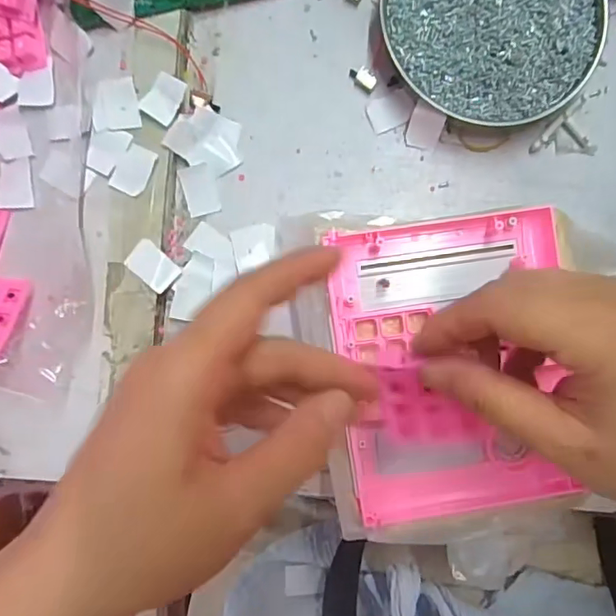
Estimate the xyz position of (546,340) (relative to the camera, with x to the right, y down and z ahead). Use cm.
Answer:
(8.0, 1.1, 16.4)

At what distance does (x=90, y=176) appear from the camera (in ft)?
1.084

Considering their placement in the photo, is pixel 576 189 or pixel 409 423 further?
pixel 576 189

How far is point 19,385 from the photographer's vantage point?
1.024 feet

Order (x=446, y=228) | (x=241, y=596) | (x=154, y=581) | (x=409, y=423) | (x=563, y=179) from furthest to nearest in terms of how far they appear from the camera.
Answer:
1. (x=241, y=596)
2. (x=563, y=179)
3. (x=446, y=228)
4. (x=409, y=423)
5. (x=154, y=581)

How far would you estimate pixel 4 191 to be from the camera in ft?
1.095

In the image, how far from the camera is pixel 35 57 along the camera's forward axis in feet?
1.096

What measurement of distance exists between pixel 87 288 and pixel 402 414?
20.6cm

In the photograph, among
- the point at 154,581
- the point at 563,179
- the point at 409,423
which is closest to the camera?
the point at 154,581

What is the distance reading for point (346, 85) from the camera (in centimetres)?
33.7

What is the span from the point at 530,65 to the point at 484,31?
3.6 centimetres

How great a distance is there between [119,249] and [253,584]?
258 mm

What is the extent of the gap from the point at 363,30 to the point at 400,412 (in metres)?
0.247

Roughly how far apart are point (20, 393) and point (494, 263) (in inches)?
11.19

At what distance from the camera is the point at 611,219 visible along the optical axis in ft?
1.058

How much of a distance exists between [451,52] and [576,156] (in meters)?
0.105

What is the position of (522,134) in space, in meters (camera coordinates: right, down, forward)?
(0.140, -0.112, 0.327)

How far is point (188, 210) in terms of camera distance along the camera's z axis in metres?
0.337

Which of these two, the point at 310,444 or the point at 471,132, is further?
the point at 471,132

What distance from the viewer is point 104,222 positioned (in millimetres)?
330

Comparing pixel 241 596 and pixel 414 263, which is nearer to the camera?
pixel 414 263

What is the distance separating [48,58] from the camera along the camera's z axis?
0.335m

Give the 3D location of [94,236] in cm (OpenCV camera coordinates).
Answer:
(-12.6, -4.2, 32.9)
